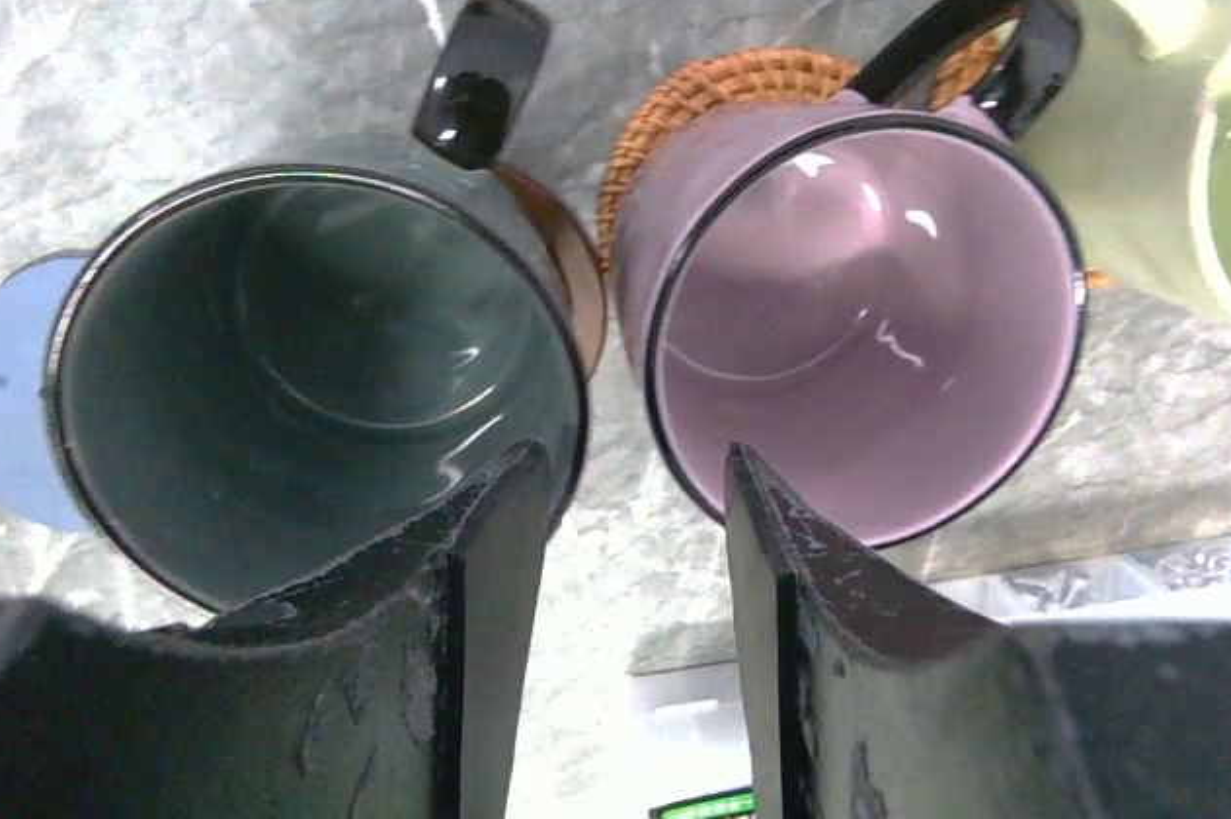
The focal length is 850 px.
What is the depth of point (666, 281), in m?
0.148
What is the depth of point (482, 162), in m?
0.148
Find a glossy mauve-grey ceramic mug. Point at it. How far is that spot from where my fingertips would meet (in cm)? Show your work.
Where the fingertips would meet: pixel (634, 455), depth ≈ 14.9 cm
Glossy mauve-grey ceramic mug: pixel (851, 277), depth ≈ 24.2 cm
Forward = object depth - fingertip depth = 24.2 - 14.9 = 9.3 cm
Right of the fingertips ≈ 5.9 cm
Down from the fingertips ≈ -4.0 cm
Distance = √(forward² + right² + down²) = √(9.3² + 5.9² + (-4.0)²) = 11.7 cm
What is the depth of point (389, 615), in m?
0.073
